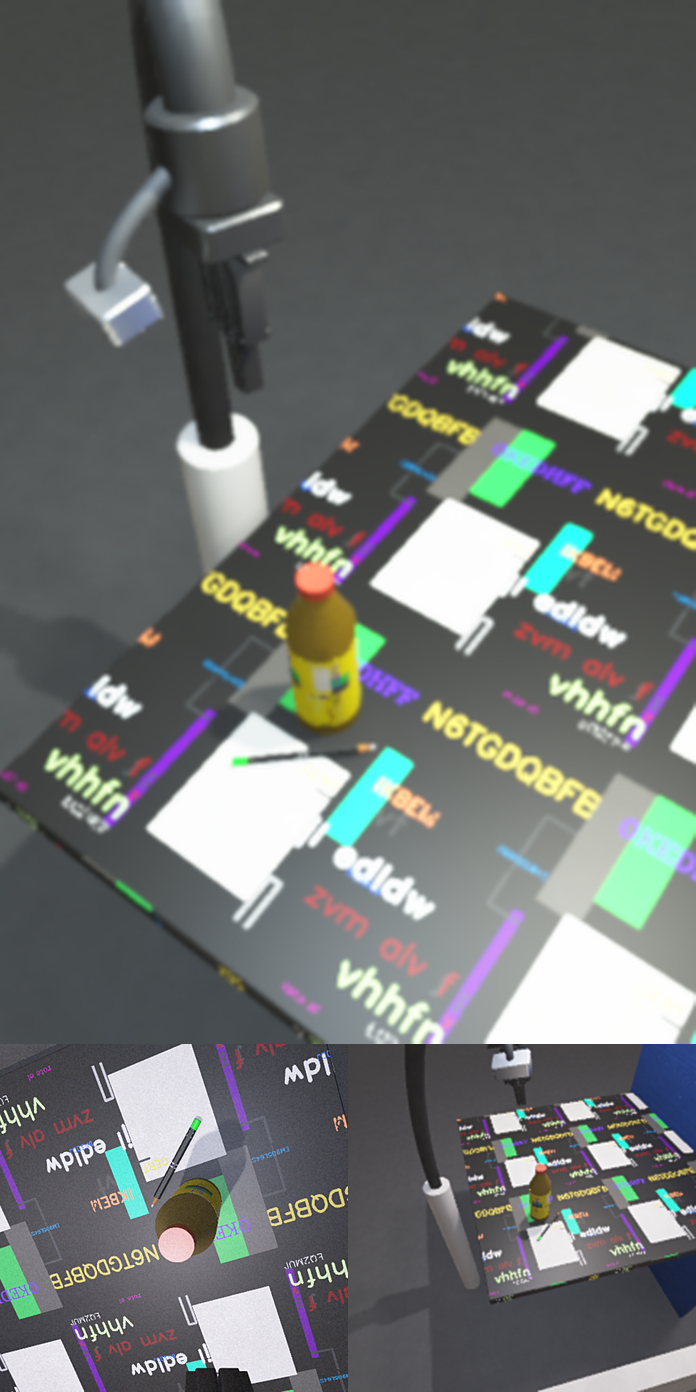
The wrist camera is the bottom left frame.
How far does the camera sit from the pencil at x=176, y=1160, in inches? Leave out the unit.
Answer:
18.2
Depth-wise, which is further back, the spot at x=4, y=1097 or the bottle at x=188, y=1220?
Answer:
spot at x=4, y=1097
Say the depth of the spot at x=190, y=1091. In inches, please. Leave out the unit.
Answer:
17.7
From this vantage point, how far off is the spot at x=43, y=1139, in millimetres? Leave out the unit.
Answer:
495
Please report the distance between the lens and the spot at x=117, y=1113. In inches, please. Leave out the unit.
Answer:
18.5
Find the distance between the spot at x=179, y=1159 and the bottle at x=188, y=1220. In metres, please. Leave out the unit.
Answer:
0.165
